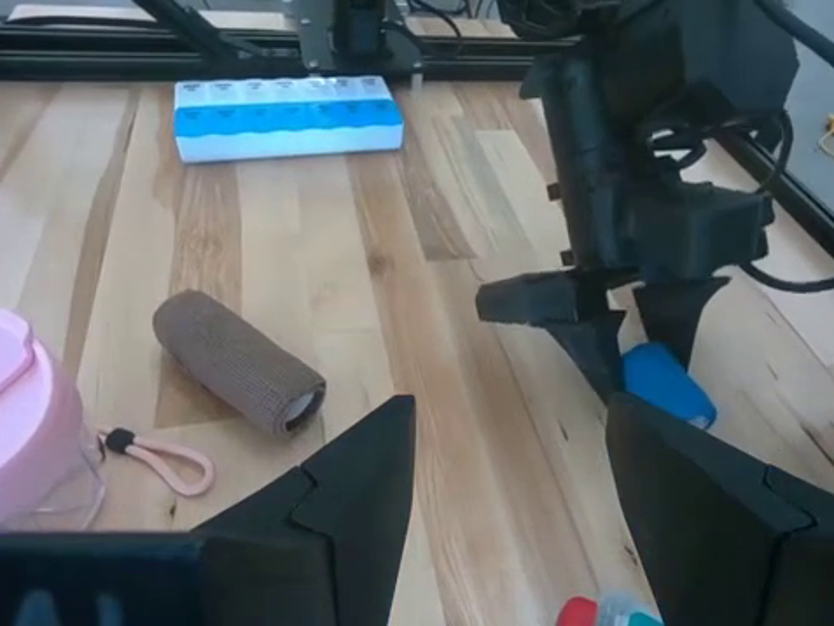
I'd like to know the width of the brown roll.
approximately 40 mm
the depth at the brown roll?
approximately 308 mm
What's the physical length of the brown roll?
approximately 106 mm
